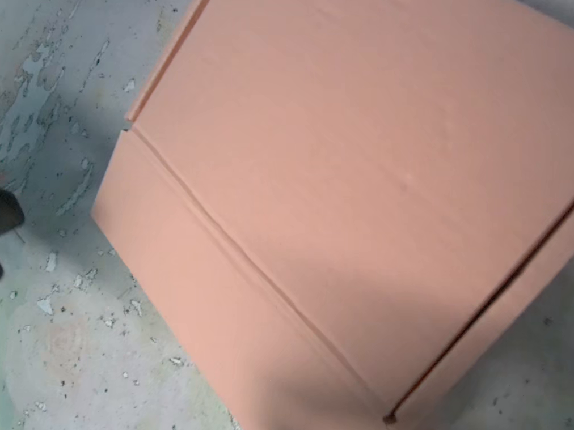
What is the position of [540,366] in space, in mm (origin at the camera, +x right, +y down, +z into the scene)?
(83, 46, 113)

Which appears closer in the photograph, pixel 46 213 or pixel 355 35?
pixel 355 35

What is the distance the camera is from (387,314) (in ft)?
0.308

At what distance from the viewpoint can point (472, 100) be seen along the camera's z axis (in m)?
0.097

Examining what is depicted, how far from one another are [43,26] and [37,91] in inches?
1.68

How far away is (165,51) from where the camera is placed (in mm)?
151

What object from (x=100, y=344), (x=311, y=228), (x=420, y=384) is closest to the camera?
(x=420, y=384)

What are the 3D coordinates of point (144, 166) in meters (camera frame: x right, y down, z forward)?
(-0.050, -0.015, 0.149)

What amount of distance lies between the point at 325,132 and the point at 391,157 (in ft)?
0.071

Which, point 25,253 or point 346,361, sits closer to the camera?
point 346,361

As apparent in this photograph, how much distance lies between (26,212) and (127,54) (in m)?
0.118

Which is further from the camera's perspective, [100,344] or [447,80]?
[100,344]

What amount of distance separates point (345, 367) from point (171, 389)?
0.404 feet

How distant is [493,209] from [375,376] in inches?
1.89

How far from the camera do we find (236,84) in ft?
0.438

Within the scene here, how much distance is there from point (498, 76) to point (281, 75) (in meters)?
0.063

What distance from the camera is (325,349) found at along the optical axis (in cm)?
10.0

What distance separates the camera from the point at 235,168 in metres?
0.128

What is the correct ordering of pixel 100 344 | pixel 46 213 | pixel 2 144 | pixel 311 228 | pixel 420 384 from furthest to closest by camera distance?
pixel 2 144 → pixel 46 213 → pixel 100 344 → pixel 311 228 → pixel 420 384

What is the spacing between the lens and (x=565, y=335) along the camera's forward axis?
11.1 centimetres

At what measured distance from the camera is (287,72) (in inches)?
4.93

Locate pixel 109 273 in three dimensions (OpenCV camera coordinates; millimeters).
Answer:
(-97, 32, 224)

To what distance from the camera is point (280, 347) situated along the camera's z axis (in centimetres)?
10.8
